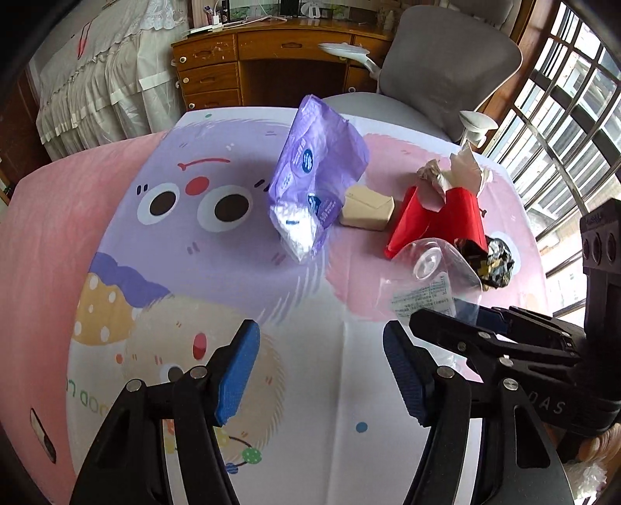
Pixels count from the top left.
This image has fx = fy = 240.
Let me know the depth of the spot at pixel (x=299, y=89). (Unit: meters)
0.890

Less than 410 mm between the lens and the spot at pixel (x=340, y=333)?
yes

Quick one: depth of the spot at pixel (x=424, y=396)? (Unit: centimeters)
6.7

